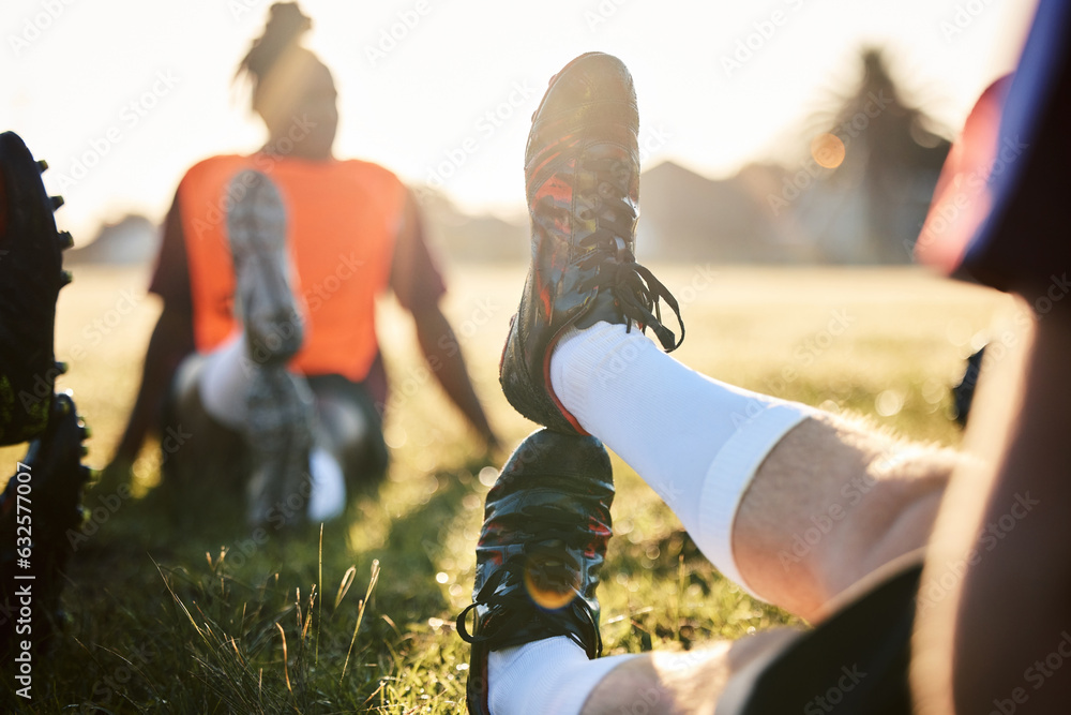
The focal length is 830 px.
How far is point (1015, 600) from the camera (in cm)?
32.7
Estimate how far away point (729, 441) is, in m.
0.425
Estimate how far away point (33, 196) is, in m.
0.505
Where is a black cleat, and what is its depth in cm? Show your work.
Position in the image: (579, 229)
Edges: (557, 429), (599, 53)
Apparent span = sqrt((599 - 557)^2 + (429 - 53)^2) = 378 px
Real span ≈ 29.7 cm
Depth = focal length * real span / apparent span = 830 * 29.7 / 378 = 65.2 cm
